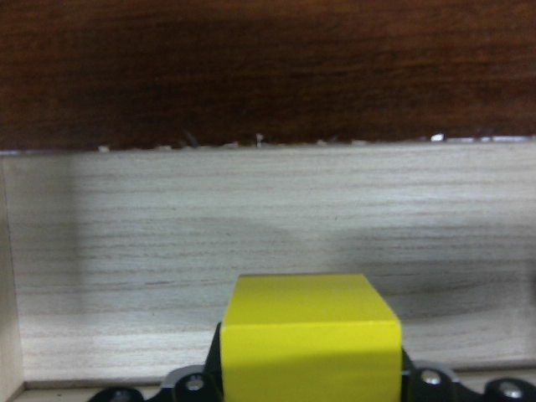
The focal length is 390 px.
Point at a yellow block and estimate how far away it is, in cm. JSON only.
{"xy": [306, 338], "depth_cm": 10.9}
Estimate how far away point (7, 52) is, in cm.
11.5
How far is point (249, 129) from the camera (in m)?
0.115
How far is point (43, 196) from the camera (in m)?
0.205
